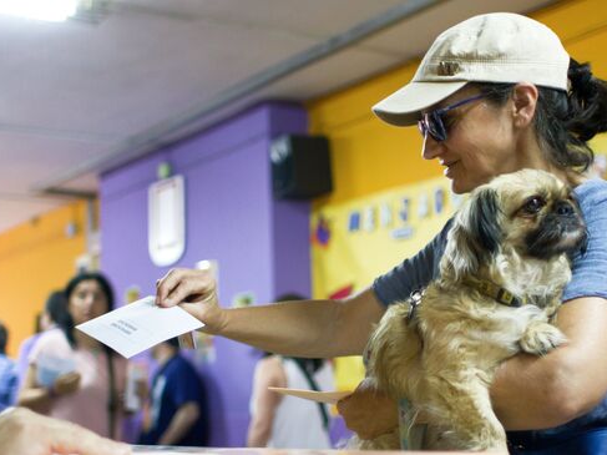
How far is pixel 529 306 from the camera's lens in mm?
1648

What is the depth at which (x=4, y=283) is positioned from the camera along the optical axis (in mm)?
12245

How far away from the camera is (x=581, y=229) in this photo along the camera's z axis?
1605mm

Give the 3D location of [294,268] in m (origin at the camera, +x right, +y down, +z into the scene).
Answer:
(-0.06, 0.27, 6.38)

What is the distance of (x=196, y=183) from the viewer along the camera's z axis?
732 cm

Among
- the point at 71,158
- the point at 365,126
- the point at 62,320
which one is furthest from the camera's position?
the point at 71,158

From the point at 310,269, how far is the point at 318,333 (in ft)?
14.1

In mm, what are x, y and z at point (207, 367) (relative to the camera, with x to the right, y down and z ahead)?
(-698, 1015, 7060)

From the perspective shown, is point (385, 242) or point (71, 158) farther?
point (71, 158)

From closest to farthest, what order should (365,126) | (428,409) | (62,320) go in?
(428,409)
(62,320)
(365,126)

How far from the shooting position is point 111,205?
28.7ft

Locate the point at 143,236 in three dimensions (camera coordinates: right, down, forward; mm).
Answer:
(-1331, 73, 8097)

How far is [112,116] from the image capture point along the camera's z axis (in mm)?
6940

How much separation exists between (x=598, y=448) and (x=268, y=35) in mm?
4077

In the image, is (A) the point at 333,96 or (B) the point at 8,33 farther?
(A) the point at 333,96

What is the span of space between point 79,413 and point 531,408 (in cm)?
351

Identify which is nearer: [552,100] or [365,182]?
[552,100]

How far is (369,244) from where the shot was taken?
594 centimetres

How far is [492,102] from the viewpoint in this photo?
1746 millimetres

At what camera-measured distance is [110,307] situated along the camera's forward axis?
16.6 feet

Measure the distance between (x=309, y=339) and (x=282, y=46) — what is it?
11.6 ft

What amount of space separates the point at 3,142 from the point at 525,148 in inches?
260

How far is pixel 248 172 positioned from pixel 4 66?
1790mm
